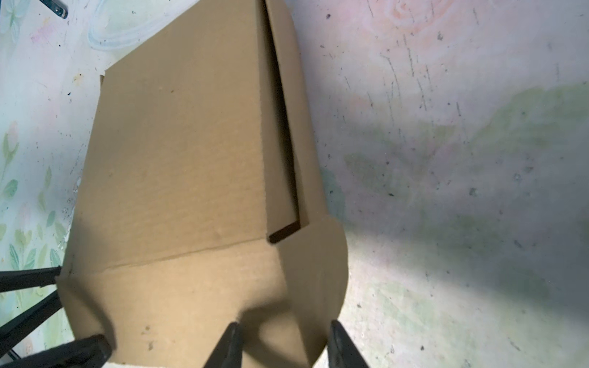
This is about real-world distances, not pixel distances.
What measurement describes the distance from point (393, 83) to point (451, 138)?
0.155 feet

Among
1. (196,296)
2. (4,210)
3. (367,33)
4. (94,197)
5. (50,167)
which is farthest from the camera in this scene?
(4,210)

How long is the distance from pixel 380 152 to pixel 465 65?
64mm

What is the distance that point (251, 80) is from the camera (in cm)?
11.6

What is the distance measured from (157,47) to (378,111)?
0.507ft

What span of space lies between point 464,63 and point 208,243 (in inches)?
6.60

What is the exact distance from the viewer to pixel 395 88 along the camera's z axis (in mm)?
163

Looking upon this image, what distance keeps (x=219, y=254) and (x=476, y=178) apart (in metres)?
0.143

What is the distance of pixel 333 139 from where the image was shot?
0.175 metres

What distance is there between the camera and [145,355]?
115 mm

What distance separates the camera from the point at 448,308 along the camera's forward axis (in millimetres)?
142

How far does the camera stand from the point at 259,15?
0.432 feet

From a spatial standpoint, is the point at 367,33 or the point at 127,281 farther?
the point at 367,33

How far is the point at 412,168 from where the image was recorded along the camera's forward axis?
0.509 feet

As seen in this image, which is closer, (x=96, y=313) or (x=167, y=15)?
(x=96, y=313)

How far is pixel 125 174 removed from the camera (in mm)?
140

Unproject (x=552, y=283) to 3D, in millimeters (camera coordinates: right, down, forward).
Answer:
(129, 46, 128)

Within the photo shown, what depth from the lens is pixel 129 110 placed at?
15.9 centimetres

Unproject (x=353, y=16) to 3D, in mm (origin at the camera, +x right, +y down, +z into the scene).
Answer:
(41, -108, 177)

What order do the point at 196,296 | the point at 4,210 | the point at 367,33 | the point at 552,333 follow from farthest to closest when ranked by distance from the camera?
the point at 4,210 > the point at 367,33 > the point at 552,333 > the point at 196,296

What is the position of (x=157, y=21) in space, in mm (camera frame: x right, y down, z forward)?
(-145, -160, 256)

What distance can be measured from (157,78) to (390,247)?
0.587ft
